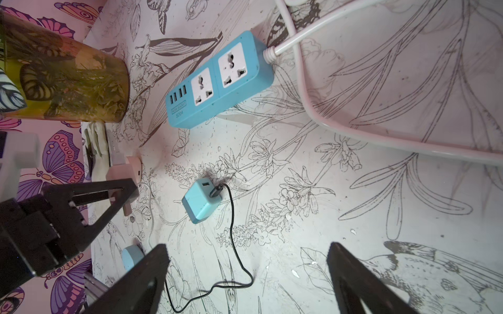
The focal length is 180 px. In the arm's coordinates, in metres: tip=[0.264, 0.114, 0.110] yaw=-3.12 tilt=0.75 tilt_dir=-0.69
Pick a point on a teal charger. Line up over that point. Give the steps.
Teal charger: pixel (201, 201)
Going straight down, the gripper lands at: (307, 207)
Error right in the image ≈ -0.126 m
Error up in the image ≈ -0.007 m, after correcting for the viewing angle (in raw pixels, the point is above the landing spot)
Image right, in the arm's axes = (cos(yaw), sin(yaw)) = (cos(-3.12), sin(-3.12)) = (-1.000, -0.022)
Image up, in the arm's axes = (-sin(yaw), cos(yaw)) = (0.022, -1.000)
Move = error right × image right + error up × image up = -0.126 × (-1.000, -0.022) + (-0.007) × (0.022, -1.000) = (0.126, 0.010) m
New position = tip + move = (0.264, 0.114) + (0.126, 0.010) = (0.390, 0.124) m
Length of the move = √(0.126² + 0.010²) = 0.126 m
Lined up to begin with (within 0.02 m)? 0.126 ≥ 0.02, so no
